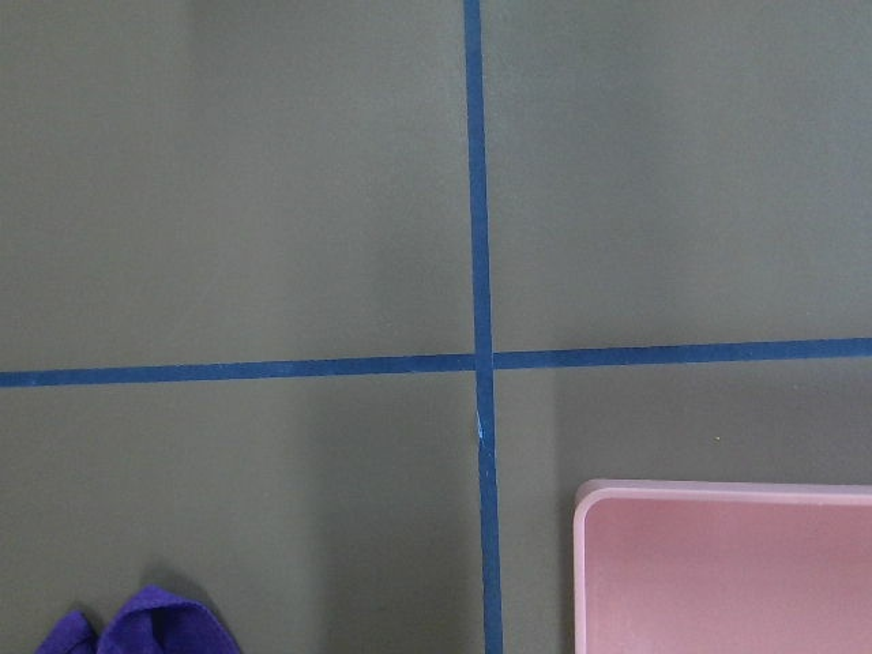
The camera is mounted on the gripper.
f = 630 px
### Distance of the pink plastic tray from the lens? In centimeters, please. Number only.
34.4

